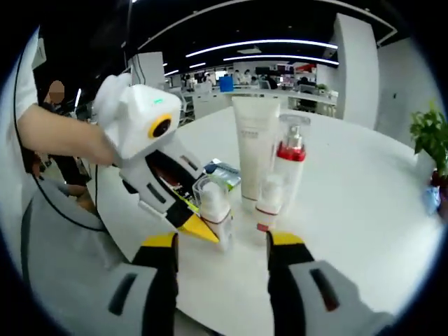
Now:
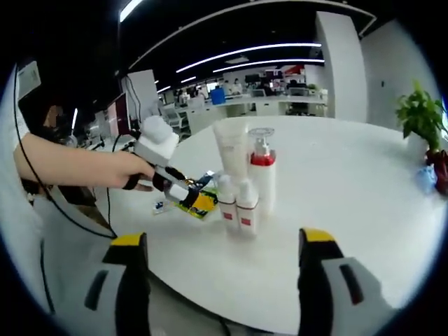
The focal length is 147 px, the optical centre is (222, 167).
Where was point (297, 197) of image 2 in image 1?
[314, 200]
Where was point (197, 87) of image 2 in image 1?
[206, 74]
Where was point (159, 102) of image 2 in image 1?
[166, 85]
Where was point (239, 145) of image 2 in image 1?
[265, 133]
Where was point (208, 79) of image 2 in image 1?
[217, 67]
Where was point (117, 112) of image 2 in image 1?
hidden
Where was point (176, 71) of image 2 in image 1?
[186, 56]
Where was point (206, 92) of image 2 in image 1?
[214, 80]
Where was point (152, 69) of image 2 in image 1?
[162, 52]
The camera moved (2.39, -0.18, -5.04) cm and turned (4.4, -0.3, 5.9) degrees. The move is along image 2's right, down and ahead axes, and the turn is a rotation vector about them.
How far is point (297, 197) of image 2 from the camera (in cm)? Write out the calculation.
In image 1: (314, 200)
Lens distortion: too large to triangulate
Depth ~ 29.1 cm
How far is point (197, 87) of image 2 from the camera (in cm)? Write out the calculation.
In image 1: (206, 74)
Lens distortion: too large to triangulate
Depth ~ 491.2 cm
